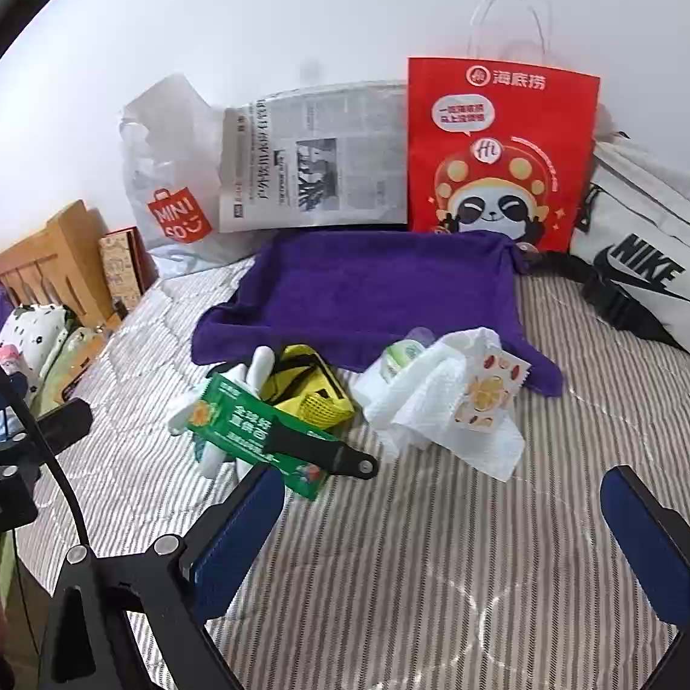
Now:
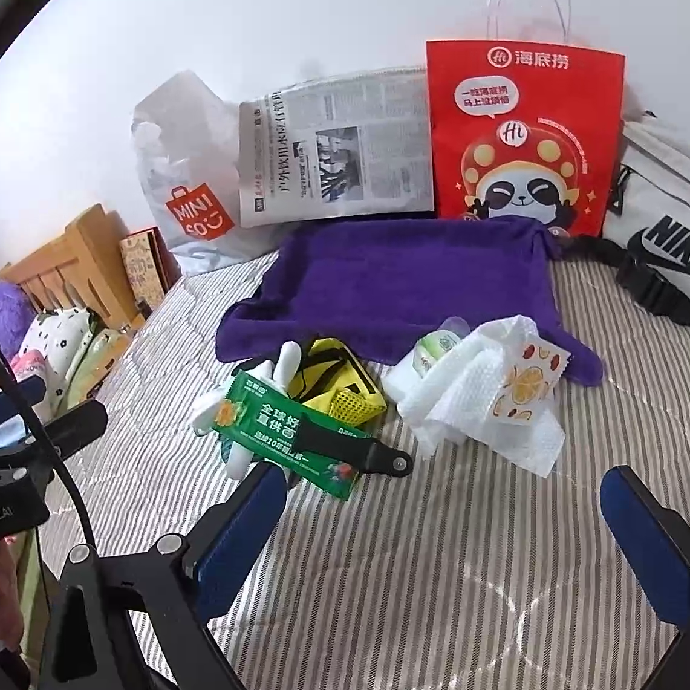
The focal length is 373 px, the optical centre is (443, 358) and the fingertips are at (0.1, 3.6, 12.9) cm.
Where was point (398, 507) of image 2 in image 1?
[363, 508]
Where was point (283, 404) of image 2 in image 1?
[256, 406]
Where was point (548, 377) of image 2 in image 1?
[508, 387]
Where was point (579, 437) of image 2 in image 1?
[539, 444]
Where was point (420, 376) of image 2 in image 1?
[386, 383]
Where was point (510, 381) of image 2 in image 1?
[471, 389]
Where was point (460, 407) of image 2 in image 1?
[423, 413]
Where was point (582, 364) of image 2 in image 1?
[543, 375]
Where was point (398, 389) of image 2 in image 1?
[365, 395]
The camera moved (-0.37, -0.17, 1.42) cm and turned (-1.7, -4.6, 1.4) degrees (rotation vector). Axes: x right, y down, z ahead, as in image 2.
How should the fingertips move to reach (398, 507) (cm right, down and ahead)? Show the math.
Match in image 1: (363, 508)
Lens distortion: too large to triangulate
Depth by eye ≈ 25.9 cm
Right of the camera ≈ -3.3 cm
Down from the camera ≈ 11.0 cm
Offset = (right, down, depth) − fingertips = (-3.3, 11.0, 25.9) − (0.1, 3.6, 12.9) = (-3.4, 7.4, 13.0) cm
Between the fingers? no
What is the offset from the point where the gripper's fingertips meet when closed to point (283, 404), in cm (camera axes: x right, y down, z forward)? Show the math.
Match in image 1: (256, 406)
Lens distortion: too large to triangulate
Depth by eye ≈ 27.2 cm
Right of the camera ≈ -12.5 cm
Down from the camera ≈ 3.6 cm
Offset = (right, down, depth) − fingertips = (-12.5, 3.6, 27.2) − (0.1, 3.6, 12.9) = (-12.6, 0.0, 14.3) cm
Between the fingers? no
